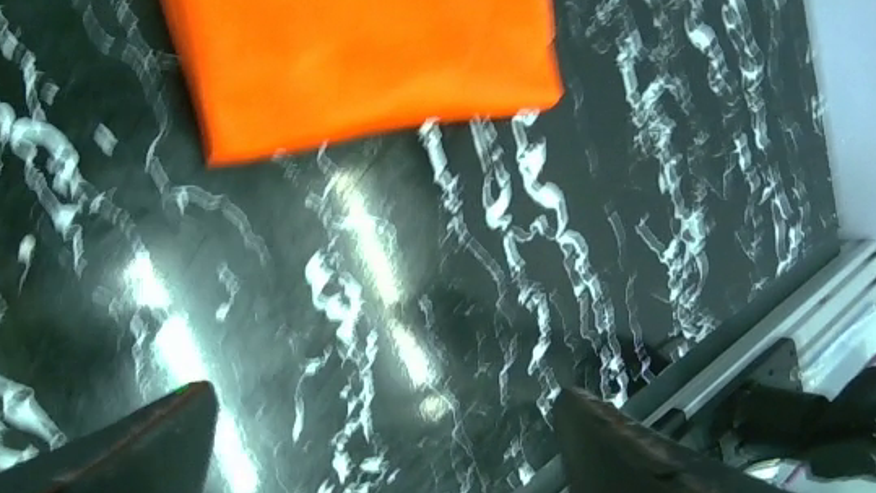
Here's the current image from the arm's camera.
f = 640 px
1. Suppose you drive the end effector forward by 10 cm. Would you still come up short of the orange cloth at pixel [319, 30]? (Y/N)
Y
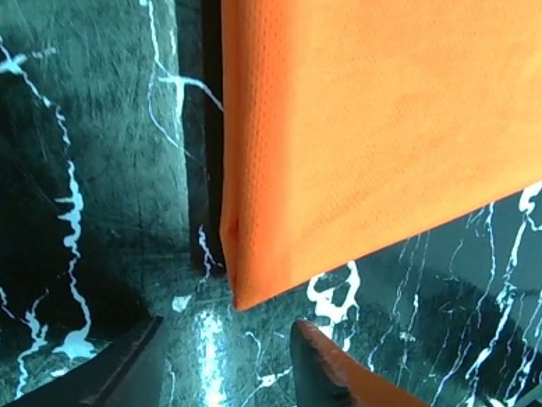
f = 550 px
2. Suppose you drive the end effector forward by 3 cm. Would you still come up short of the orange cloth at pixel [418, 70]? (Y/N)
Y
